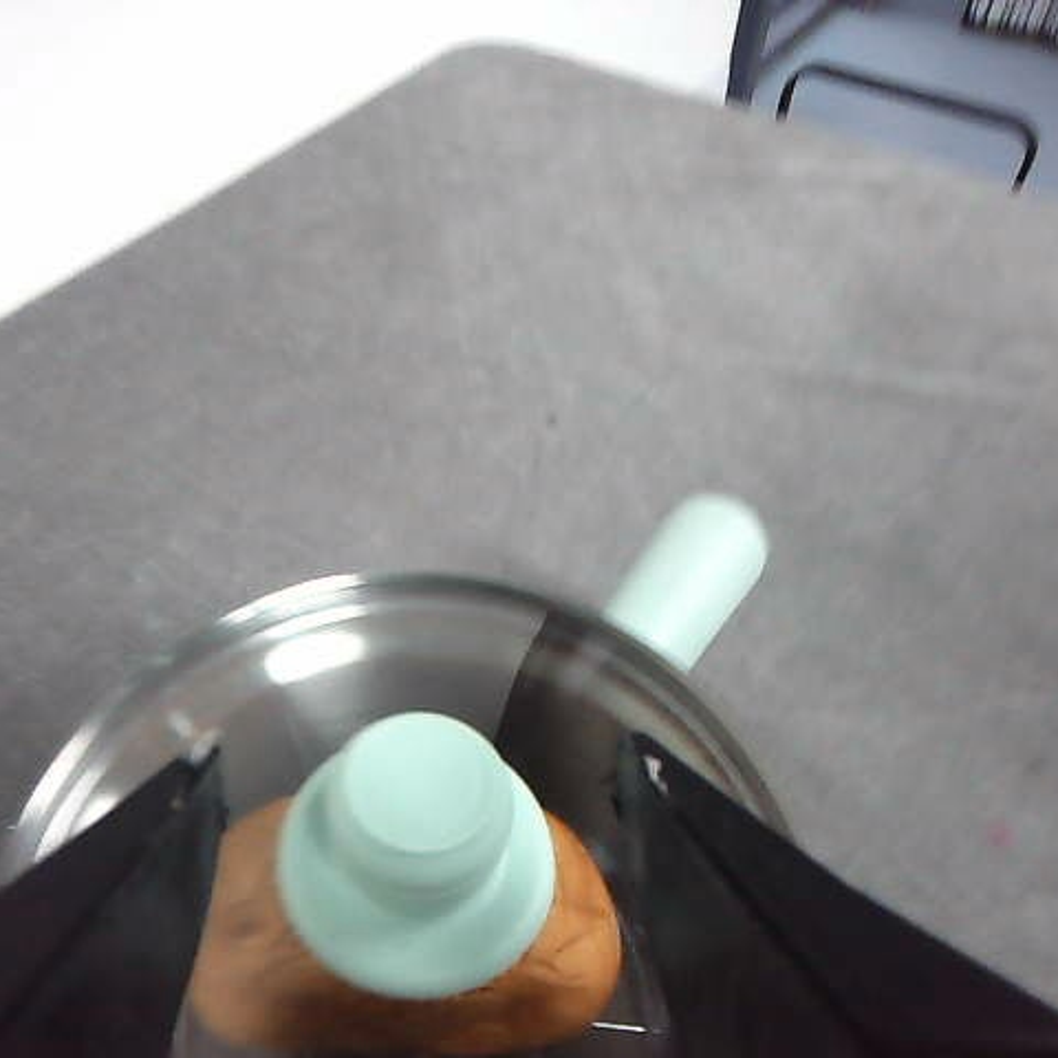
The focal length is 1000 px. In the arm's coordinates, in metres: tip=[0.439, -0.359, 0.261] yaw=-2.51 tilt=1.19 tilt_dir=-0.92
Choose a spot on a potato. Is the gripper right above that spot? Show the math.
Potato: pixel (569, 955)
Where the gripper would land: (447, 1001)
Error right in the picture ≈ 0.023 m
Error up in the picture ≈ 0.016 m
Picture right, in the arm's axes = (cos(yaw), sin(yaw)) = (cos(-2.51), sin(-2.51)) = (-0.807, -0.590)
Picture up, in the arm's axes = (-sin(yaw), cos(yaw)) = (0.590, -0.807)
Move = error right · picture right + error up · picture up = 0.023 · (-0.807, -0.590) + 0.016 · (0.590, -0.807) = (-0.009, -0.026) m
Target = tip + move = (0.439, -0.359) + (-0.009, -0.026) = (0.430, -0.385) m
Distance to move = √((-0.009)² + (-0.026)²) = 0.028 m
Lined up (within 0.02 m)? 0.028 ≥ 0.02, so no
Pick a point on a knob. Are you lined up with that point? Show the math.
Knob: pixel (419, 849)
Where the gripper would land: (447, 1001)
Error right in the picture ≈ -0.004 m
Error up in the picture ≈ 0.014 m
Picture right, in the arm's axes = (cos(yaw), sin(yaw)) = (cos(-2.51), sin(-2.51)) = (-0.807, -0.590)
Picture up, in the arm's axes = (-sin(yaw), cos(yaw)) = (0.590, -0.807)
Move = error right · picture right + error up · picture up = -0.004 · (-0.807, -0.590) + 0.014 · (0.590, -0.807) = (0.011, -0.009) m
Target = tip + move = (0.439, -0.359) + (0.011, -0.009) = (0.450, -0.368) m
Distance to move = √(0.011² + (-0.009)²) = 0.014 m
Lined up (within 0.02 m)? 0.014 < 0.02, so yes
